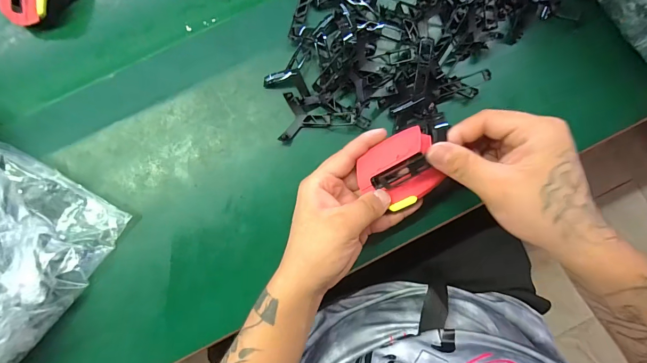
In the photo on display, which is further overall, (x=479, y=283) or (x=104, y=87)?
(x=479, y=283)

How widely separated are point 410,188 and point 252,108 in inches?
7.17

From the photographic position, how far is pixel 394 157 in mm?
303

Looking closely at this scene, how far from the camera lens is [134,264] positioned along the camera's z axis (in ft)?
1.114

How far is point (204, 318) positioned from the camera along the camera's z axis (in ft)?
1.123

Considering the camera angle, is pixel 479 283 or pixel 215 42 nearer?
pixel 215 42

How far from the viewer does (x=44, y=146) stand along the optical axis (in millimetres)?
336

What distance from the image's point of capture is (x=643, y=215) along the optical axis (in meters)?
1.020

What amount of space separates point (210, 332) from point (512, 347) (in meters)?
0.294

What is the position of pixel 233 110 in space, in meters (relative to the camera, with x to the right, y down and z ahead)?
(-0.094, -0.074, 0.348)

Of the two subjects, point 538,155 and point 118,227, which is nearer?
point 538,155

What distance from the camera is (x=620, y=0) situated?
313 mm

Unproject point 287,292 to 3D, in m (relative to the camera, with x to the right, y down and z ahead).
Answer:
(-0.031, 0.094, 0.281)

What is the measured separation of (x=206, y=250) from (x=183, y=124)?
134mm

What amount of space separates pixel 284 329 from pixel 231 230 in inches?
4.56

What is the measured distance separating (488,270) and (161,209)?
46.4 centimetres

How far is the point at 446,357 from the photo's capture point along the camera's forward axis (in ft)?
0.943

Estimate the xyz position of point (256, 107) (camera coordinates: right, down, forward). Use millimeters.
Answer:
(-71, -78, 350)

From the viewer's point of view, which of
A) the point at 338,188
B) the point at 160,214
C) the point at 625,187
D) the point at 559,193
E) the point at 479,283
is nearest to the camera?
the point at 559,193

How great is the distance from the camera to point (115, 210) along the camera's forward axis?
334mm

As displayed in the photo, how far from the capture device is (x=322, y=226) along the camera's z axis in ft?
0.906

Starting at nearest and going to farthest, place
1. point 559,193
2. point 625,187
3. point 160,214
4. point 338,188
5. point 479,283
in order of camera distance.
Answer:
point 559,193 → point 338,188 → point 160,214 → point 479,283 → point 625,187

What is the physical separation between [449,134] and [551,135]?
6.9 cm
